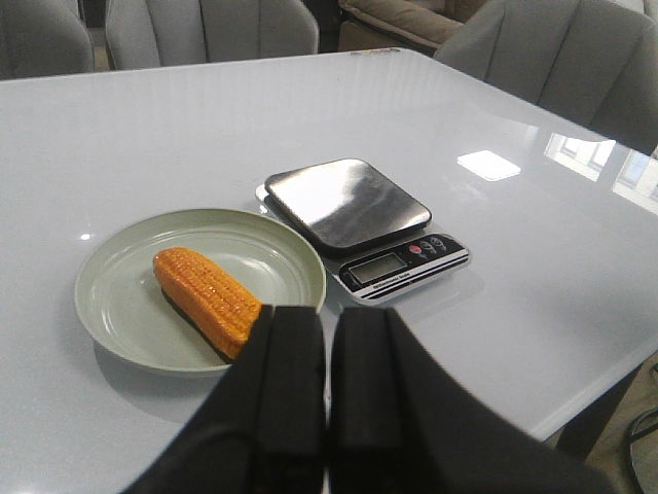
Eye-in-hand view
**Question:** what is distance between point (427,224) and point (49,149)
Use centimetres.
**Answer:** It comes to 46.2 cm.

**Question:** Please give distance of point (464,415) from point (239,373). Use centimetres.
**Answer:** About 3.7 cm.

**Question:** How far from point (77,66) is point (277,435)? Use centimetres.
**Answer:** Somewhere around 107.8 cm.

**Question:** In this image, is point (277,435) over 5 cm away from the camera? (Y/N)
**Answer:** Y

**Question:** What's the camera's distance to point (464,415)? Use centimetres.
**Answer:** Its depth is about 7.3 cm.

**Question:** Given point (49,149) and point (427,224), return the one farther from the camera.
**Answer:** That would be point (49,149).

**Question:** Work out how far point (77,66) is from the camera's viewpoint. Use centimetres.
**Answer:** 98.0 cm or so.

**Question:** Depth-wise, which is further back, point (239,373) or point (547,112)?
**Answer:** I'd go with point (547,112).

